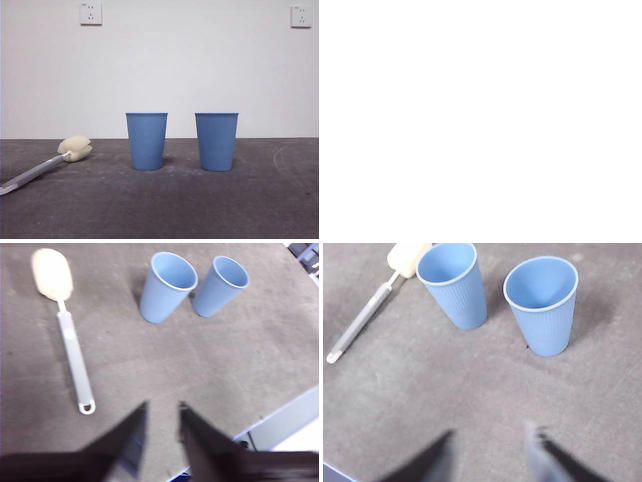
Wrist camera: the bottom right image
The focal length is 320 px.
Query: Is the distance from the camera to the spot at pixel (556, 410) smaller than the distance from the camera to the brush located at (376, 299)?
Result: yes
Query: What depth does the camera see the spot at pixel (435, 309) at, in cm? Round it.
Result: 54cm
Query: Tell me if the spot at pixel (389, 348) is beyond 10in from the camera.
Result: yes
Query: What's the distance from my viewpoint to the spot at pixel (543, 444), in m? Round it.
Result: 0.12m
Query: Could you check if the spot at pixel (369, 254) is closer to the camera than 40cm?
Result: no
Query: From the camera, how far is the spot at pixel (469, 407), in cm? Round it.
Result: 42cm
